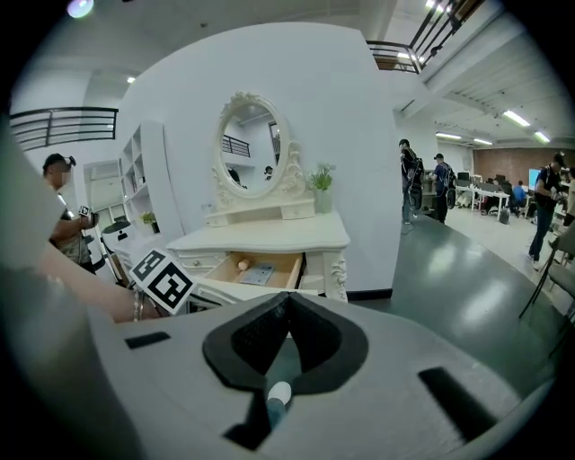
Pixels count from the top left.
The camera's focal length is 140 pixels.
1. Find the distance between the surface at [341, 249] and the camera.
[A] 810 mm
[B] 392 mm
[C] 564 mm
B
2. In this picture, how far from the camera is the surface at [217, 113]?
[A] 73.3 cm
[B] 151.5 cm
A
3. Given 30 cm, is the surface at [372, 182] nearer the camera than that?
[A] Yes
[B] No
B
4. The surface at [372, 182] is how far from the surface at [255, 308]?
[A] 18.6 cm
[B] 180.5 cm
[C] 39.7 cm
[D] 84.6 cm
D
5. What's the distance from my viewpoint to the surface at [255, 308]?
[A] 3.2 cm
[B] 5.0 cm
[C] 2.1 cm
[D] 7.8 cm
D
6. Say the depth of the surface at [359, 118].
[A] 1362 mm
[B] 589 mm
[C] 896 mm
B
